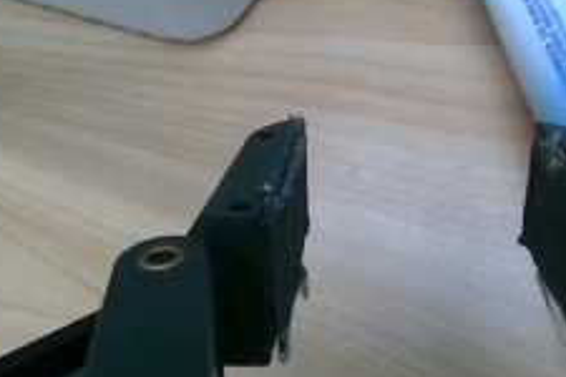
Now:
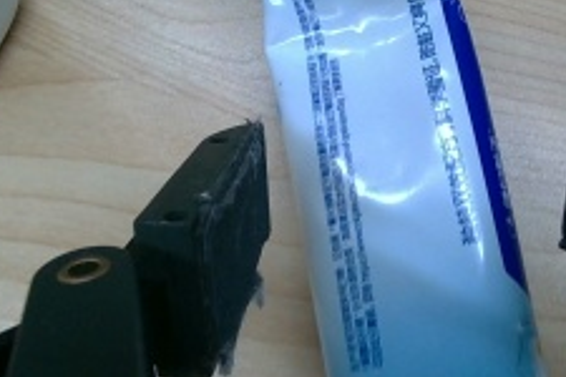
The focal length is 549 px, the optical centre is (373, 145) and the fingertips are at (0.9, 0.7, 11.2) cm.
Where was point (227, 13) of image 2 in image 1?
out of view
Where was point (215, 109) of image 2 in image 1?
[420, 7]
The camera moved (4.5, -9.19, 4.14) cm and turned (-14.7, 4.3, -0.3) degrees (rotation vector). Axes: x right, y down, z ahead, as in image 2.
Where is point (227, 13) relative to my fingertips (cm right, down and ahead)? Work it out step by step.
Same point in image 1: out of view, so can't triangulate
Depth ≈ 15.1 cm
Right of the camera = (x - centre x) · depth / focal length = (227 - 373) · 15.1 / 549 = -4.0 cm
Down from the camera = (y - centre y) · depth / focal length = (13 - 145) · 15.1 / 549 = -3.6 cm
Offset = (right, down, depth) - fingertips = (-4.0, -3.6, 15.1) - (0.9, 0.7, 11.2) = (-4.9, -4.3, 3.9) cm
Between the fingers? no
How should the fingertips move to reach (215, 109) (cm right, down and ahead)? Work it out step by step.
Same point in image 1: (420, 7)
Lens distortion: small
Corrected for the turn = (420, 7) rotated by (14.7, -4.3, 0.3) degrees = (382, -156)
Shift in y = -156 - 109 = -265 px
Pixels from centre = -156 - 145 = -301 px
Depth = (focal length · move down - pixels from centre · move ahead) / shift = (549 · (-9.19) - (-301) · 4.14) / (-265) = (-5045.31 - (-1246.14)) / (-265) = -3799.17 / (-265) = 14.3 cm
Right of the camera = (x - centre x) · depth / focal length = (215 - 373) · 14.3 / 549 = -4.1 cm
Down from the camera = (y - centre y) · depth / focal length = (109 - 145) · 14.3 / 549 = -0.9 cm
Offset = (right, down, depth) - fingertips = (-4.1, -0.9, 14.3) - (0.9, 0.7, 11.2) = (-5.0, -1.6, 3.1) cm
Between the fingers? no
